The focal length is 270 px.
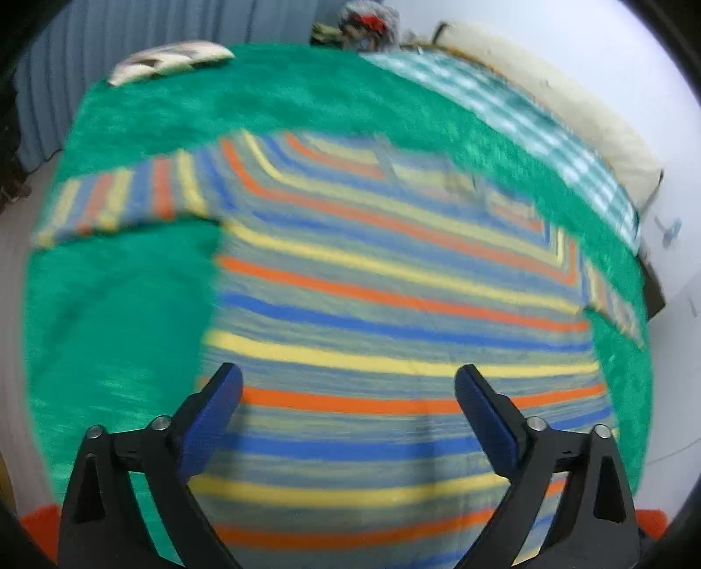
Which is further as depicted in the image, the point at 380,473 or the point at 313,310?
the point at 313,310

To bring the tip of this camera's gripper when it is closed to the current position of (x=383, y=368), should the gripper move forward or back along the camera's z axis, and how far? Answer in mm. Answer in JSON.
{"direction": "forward", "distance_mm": 27}

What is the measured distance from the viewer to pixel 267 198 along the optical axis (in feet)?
0.710

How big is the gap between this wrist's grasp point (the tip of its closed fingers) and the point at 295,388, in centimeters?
3.3

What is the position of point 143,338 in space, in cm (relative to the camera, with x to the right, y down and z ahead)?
(-12.1, 2.9, 12.6)

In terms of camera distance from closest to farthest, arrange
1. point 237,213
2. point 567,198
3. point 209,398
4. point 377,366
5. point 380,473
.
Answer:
point 209,398, point 380,473, point 377,366, point 237,213, point 567,198

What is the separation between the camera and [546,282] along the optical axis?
25.1cm

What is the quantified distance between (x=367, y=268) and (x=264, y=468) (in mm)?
150

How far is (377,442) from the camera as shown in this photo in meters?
0.130

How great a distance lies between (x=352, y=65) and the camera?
28.97 inches

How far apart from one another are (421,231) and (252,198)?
0.154 metres

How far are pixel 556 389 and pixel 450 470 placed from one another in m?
0.140

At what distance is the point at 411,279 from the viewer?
0.671 ft

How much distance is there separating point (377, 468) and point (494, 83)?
1592 mm

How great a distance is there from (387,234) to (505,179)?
340 mm

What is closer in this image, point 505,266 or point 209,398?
point 209,398

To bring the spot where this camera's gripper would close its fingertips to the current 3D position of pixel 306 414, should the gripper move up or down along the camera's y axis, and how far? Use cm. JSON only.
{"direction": "down", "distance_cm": 3.1}

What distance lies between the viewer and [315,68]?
573 mm

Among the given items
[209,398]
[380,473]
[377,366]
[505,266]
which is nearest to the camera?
[209,398]

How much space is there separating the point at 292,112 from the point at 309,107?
43 millimetres

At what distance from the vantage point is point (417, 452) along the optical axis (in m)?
0.130

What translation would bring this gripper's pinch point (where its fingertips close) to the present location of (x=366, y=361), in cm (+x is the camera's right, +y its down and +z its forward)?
(1.2, 0.8, 2.7)

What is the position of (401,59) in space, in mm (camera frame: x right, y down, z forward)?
(310, -1268, 1065)

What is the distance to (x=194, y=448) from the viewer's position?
62 millimetres

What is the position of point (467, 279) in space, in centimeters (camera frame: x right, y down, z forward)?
(10.7, -0.9, 22.2)

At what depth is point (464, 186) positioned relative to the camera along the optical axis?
0.966ft

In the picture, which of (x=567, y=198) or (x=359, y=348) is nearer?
(x=359, y=348)
